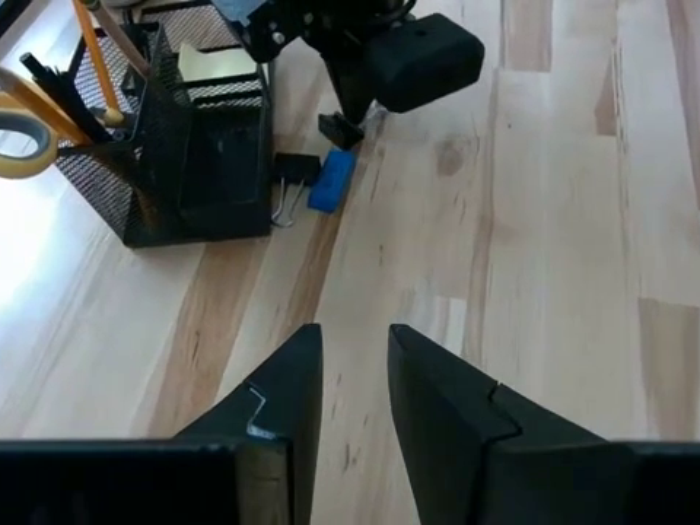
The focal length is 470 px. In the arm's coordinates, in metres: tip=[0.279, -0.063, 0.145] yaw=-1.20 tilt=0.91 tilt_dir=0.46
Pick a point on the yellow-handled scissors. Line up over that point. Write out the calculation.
Yellow-handled scissors: pixel (10, 107)
Going straight down, the gripper lands at: (379, 464)
Error right in the image ≈ -0.157 m
Error up in the image ≈ 0.136 m
Image right, in the arm's axes = (cos(yaw), sin(yaw)) = (cos(-1.20), sin(-1.20)) = (0.362, -0.932)
Image up, in the arm's axes = (-sin(yaw), cos(yaw)) = (0.932, 0.362)
Move = error right * image right + error up * image up = -0.157 * (0.362, -0.932) + 0.136 * (0.932, 0.362) = (0.070, 0.196) m
New position = tip + move = (0.279, -0.063) + (0.070, 0.196) = (0.349, 0.133) m
Distance to move = sqrt(0.070^2 + 0.196^2) = 0.208 m
Lined up before the move (within 0.02 m)? 0.208 >= 0.02, so no
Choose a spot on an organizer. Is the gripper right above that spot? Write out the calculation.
Organizer: pixel (172, 183)
Going straight down, the gripper lands at: (379, 464)
Error right in the image ≈ -0.120 m
Error up in the image ≈ 0.165 m
Image right, in the arm's axes = (cos(yaw), sin(yaw)) = (cos(-1.20), sin(-1.20)) = (0.362, -0.932)
Image up, in the arm's axes = (-sin(yaw), cos(yaw)) = (0.932, 0.362)
Move = error right * image right + error up * image up = -0.120 * (0.362, -0.932) + 0.165 * (0.932, 0.362) = (0.110, 0.172) m
New position = tip + move = (0.279, -0.063) + (0.110, 0.172) = (0.389, 0.109) m
Distance to move = sqrt(0.110^2 + 0.172^2) = 0.204 m
Lined up (within 0.02 m)? 0.204 >= 0.02, so no
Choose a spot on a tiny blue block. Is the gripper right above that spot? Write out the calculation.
Tiny blue block: pixel (327, 191)
Going straight down, the gripper lands at: (379, 464)
Error right in the image ≈ -0.024 m
Error up in the image ≈ 0.177 m
Image right, in the arm's axes = (cos(yaw), sin(yaw)) = (cos(-1.20), sin(-1.20)) = (0.362, -0.932)
Image up, in the arm's axes = (-sin(yaw), cos(yaw)) = (0.932, 0.362)
Move = error right * image right + error up * image up = -0.024 * (0.362, -0.932) + 0.177 * (0.932, 0.362) = (0.156, 0.086) m
New position = tip + move = (0.279, -0.063) + (0.156, 0.086) = (0.435, 0.023) m
Distance to move = sqrt(0.156^2 + 0.086^2) = 0.178 m
Lined up (within 0.02 m)? 0.178 >= 0.02, so no
